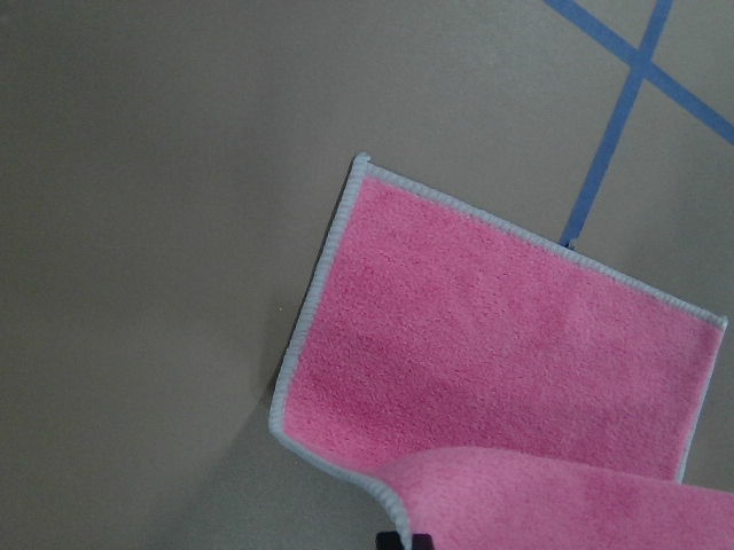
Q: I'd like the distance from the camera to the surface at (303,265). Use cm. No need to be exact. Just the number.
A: 24
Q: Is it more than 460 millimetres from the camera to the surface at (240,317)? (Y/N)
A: N.
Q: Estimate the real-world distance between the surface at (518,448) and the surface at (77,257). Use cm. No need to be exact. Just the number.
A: 23
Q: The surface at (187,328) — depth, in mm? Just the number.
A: 225
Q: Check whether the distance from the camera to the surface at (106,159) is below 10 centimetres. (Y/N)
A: N.
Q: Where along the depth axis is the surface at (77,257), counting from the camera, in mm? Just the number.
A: 210
